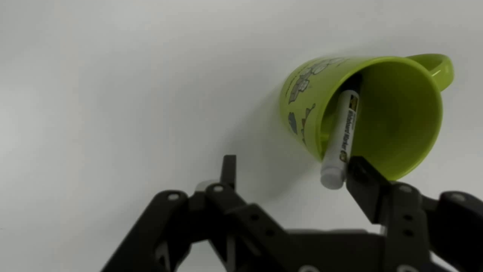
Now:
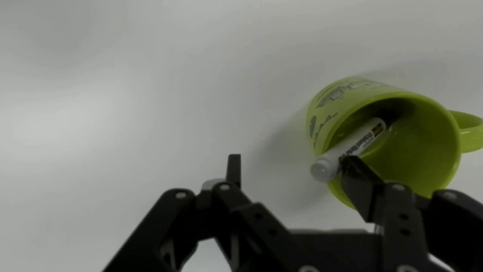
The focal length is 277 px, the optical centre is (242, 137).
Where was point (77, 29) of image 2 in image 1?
out of view
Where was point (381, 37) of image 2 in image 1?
[335, 28]
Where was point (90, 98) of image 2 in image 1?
[8, 87]
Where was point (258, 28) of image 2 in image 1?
[214, 12]
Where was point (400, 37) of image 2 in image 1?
[352, 29]
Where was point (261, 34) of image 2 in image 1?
[218, 18]
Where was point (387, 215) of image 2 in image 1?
on the gripper
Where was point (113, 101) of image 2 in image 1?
[40, 90]
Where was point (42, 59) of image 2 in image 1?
out of view
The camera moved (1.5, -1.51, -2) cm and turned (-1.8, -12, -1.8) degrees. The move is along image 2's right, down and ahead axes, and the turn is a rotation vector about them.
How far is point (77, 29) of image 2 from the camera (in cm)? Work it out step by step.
In image 1: out of view, so can't triangulate
Depth by eye ≈ 26.9 cm
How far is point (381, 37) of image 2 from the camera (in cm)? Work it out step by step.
In image 1: (335, 28)
Lens distortion: small
With the camera's turn undone = (335, 28) rotated by (1.8, 12, 1.8) degrees = (412, 10)
Disparity in x = 412 - 381 = 31 px
Pixels from centre = 412 - 242 = 170 px
Depth = (focal length · move right - pixels from centre · move ahead) / disparity = (277 · 1.5 - 170 · (-2)) / 31 = (415.5 - (-340)) / 31 = 755.5 / 31 = 24.4 cm
